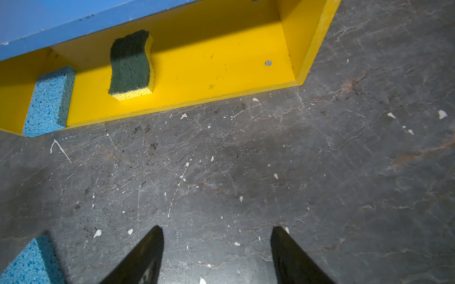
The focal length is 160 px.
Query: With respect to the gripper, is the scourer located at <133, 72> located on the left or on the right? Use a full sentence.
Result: To line up with the scourer located at <133, 72>, the gripper must shift left.
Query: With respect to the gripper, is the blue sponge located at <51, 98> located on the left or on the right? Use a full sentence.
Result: To line up with the blue sponge located at <51, 98>, the gripper must shift left.
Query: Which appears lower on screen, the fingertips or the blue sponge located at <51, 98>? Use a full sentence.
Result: The fingertips are lower in the image.
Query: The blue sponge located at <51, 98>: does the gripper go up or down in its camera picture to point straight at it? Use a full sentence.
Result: To point straight at the blue sponge located at <51, 98>, the robot's hand shifts in its camera picture up.
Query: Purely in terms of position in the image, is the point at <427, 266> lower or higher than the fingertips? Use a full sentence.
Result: The point at <427, 266> is lower in the image.
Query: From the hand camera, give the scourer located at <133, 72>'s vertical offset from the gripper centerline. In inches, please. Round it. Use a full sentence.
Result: From the hand camera's perspective, the scourer located at <133, 72> is offset from the gripper centerline by 3in up.
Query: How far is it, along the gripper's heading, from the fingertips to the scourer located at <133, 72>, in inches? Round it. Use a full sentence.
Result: Along where the gripper points, the separation between its tips and the scourer located at <133, 72> is 8in.
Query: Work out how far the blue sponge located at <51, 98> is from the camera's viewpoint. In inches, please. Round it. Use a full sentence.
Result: From the look of it, the blue sponge located at <51, 98> is 11in from the camera.
